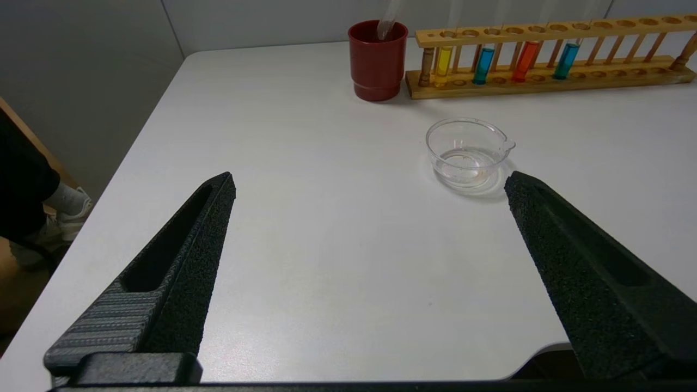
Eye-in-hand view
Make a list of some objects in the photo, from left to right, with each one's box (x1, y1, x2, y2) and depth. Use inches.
1. dark red cup: [348, 20, 408, 101], 18.7 in
2. wooden test tube rack: [406, 15, 697, 99], 21.2 in
3. clear glass bowl: [426, 118, 516, 189], 16.4 in
4. test tube: [434, 0, 462, 88], 19.2 in
5. test tube: [472, 0, 510, 85], 18.8 in
6. test tube: [512, 0, 555, 82], 18.5 in
7. test tube: [553, 0, 599, 80], 18.5 in

